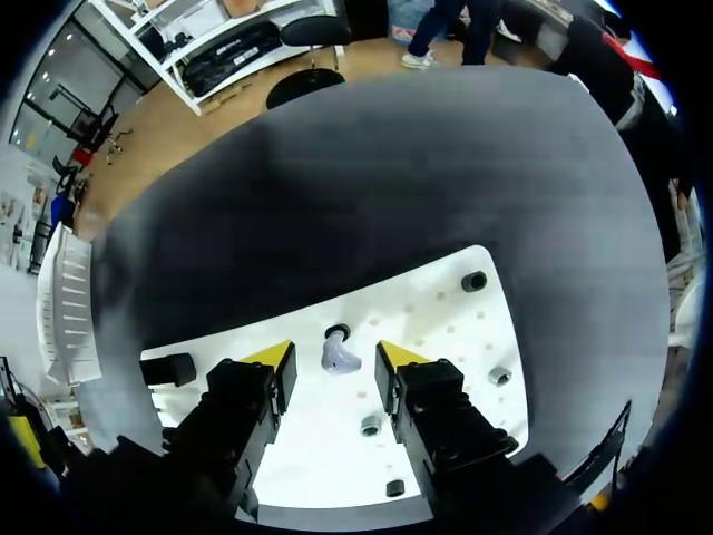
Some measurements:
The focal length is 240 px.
depth from camera for the surface at (177, 281)
6.5 in
depth from camera for the surface at (155, 351)
5.8 in
depth from camera for the black peg seen at (475, 282)
4.5 in
depth from camera for the surface at (198, 224)
6.7 in
